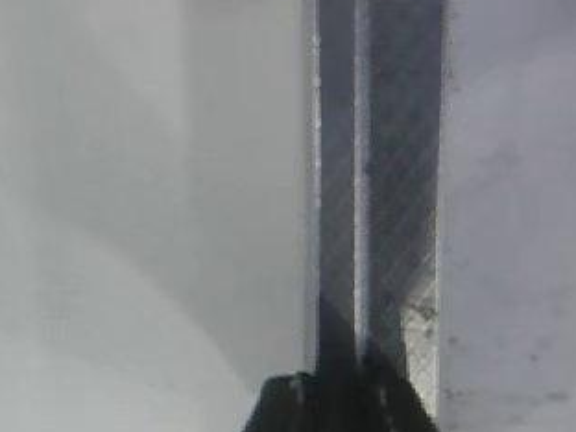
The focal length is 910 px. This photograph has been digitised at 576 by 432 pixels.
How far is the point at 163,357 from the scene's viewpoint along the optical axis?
13.1cm

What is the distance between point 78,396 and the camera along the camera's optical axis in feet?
0.433

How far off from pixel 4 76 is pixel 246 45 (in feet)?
0.102

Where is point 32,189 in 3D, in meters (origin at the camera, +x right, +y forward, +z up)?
(-0.034, 0.123, 0.004)

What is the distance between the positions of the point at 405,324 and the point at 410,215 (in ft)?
0.048

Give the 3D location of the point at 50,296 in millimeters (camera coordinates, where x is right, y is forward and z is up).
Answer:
(-33, 127, -11)

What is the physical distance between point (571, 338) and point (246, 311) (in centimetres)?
4.5

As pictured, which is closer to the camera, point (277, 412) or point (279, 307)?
point (277, 412)

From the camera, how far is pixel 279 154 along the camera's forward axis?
122 millimetres

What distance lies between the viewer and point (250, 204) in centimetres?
12.4

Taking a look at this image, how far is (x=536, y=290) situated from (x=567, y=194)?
0.014 metres

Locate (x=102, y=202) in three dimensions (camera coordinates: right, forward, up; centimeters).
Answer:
(-2.5, 12.4, 0.2)

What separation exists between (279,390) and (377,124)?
35 mm

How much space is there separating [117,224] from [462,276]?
0.047 meters

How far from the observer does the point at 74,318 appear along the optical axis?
0.128 m

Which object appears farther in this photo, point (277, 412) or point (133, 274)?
point (133, 274)

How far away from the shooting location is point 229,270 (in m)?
0.127

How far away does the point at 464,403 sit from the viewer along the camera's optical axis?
12.7 cm

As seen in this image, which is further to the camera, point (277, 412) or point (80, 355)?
point (80, 355)

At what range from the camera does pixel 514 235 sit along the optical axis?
120 mm

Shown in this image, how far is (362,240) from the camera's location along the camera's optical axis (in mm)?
114
